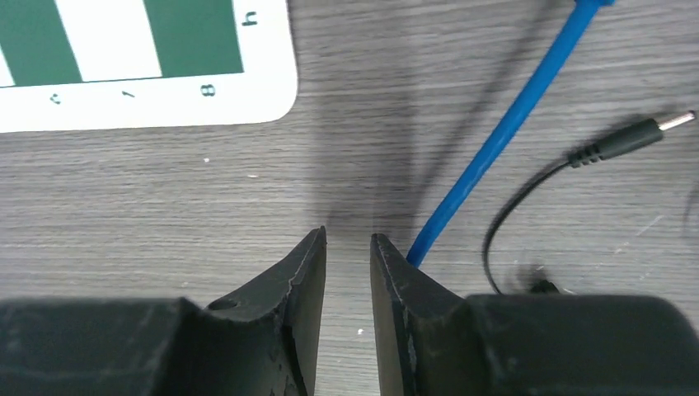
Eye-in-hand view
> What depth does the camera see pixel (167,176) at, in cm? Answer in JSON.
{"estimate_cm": 16.2}
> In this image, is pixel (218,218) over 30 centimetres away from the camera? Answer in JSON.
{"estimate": false}
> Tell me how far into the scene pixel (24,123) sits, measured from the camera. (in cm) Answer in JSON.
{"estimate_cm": 16.3}
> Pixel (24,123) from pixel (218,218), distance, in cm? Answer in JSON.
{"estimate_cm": 10.0}
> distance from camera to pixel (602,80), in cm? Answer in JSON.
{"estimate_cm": 11.8}
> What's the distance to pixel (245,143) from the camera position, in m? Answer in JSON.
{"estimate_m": 0.149}
